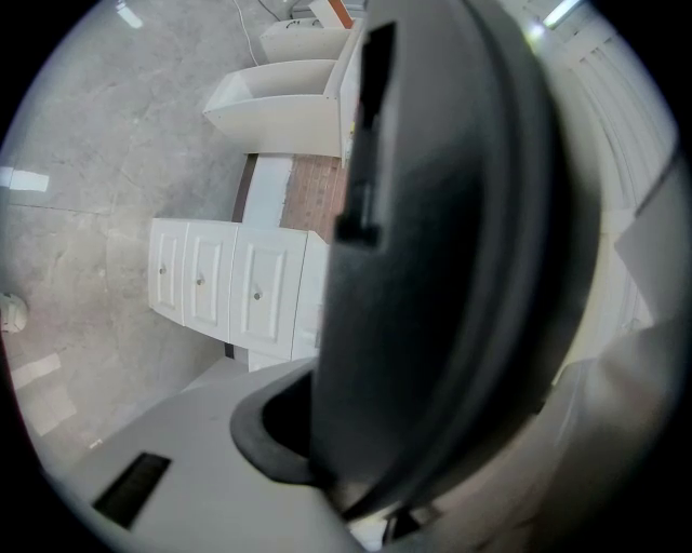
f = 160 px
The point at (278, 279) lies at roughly 0.43 meters from the camera.
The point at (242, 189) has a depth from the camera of 0.97 meters.
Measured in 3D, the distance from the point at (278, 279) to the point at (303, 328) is 0.18 meters.
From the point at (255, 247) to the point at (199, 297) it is 0.28 meters.
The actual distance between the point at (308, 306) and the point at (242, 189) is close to 1.05 meters.
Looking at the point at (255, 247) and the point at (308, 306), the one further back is the point at (308, 306).
